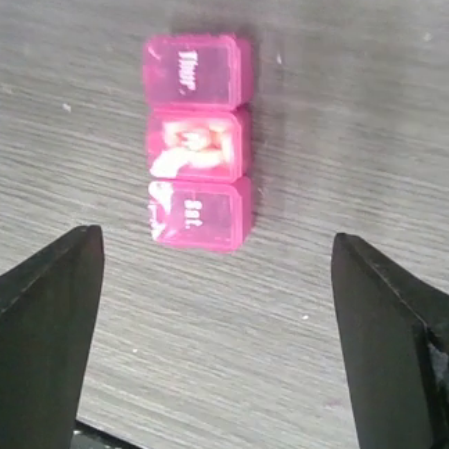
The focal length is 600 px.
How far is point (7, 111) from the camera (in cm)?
29.3
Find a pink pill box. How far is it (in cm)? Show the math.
Position in the image: (197, 140)
Edge pixels: (147, 146), (250, 146)
Size in the image = 250 − 147 = 103 px
True size ≈ 4.2 cm
Depth = focal length × true size ÷ size in the image = 600 × 4.2 ÷ 103 = 24.5 cm
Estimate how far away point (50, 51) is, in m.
0.28
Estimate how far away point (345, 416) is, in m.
0.27
